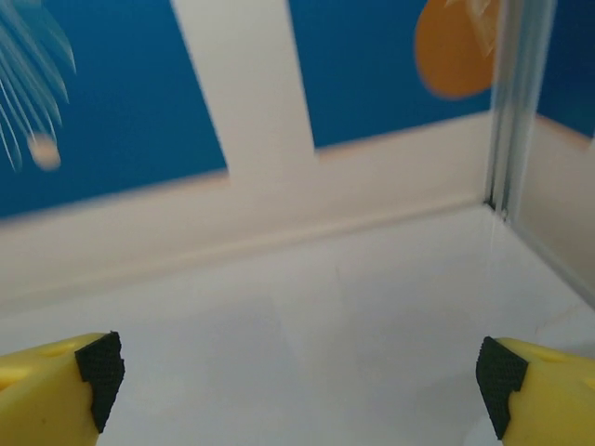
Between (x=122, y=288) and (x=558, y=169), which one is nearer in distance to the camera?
(x=558, y=169)

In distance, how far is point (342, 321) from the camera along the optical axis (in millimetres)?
423

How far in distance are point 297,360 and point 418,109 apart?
360 mm

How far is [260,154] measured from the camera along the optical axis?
0.510 metres

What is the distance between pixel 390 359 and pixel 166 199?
372mm

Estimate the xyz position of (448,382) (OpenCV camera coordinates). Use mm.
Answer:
(143, 149, 339)

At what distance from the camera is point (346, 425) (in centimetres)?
32.8

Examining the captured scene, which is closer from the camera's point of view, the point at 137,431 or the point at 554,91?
the point at 137,431

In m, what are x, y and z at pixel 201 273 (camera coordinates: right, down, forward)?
(-0.143, 0.076, 0.552)

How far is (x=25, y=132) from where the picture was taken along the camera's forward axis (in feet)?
1.527

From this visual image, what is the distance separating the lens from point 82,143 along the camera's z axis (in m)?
0.480

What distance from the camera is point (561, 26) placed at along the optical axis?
40.4 centimetres

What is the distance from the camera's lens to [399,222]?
0.551 m

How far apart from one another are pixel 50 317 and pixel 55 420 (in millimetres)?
576

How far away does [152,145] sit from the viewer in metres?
0.490

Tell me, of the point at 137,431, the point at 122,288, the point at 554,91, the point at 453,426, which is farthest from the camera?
the point at 122,288

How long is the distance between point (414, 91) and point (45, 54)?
45.3cm
